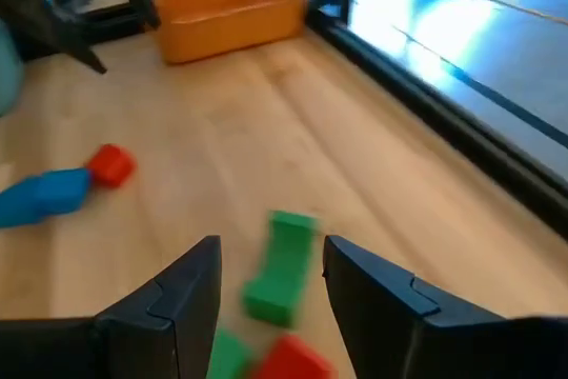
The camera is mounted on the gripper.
If I put my fingers on the left side of the small blue block at (63, 187), from the camera's view, are they between the small blue block at (63, 187) and the green block at (271, 295)?
a. yes b. no
b
Which fits the blank to make this false, farther from or closer to: 'the red block at (113, 164) is ___ the camera than the green block at (271, 295)'?
a. closer to b. farther from
a
If someone wants to set a spoon beside the red block at (113, 164) on the side opposite the gripper, which side, left or right, in the camera's view should they use?
a. right b. left
b
In the camera's image, would moving the small blue block at (63, 187) straight to the left head it toward the green block at (271, 295)?
a. yes b. no
b
Were the red block at (113, 164) moved across to the gripper's other side, would it appear right of the gripper in the image?
a. no b. yes
b
